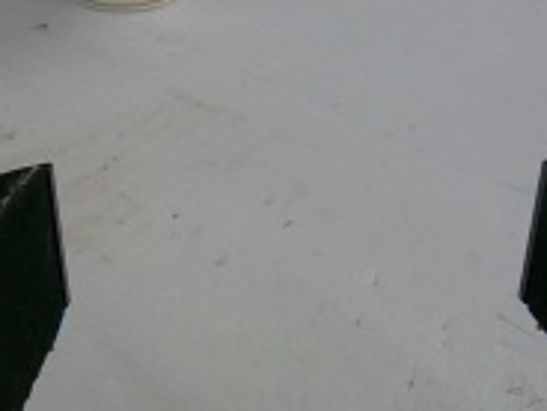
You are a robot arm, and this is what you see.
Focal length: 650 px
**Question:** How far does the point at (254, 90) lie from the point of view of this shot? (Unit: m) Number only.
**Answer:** 0.33

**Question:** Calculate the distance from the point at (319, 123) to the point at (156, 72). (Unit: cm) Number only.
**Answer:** 10

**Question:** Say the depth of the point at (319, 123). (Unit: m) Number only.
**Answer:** 0.30

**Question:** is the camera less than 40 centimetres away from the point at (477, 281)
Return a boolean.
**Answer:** true

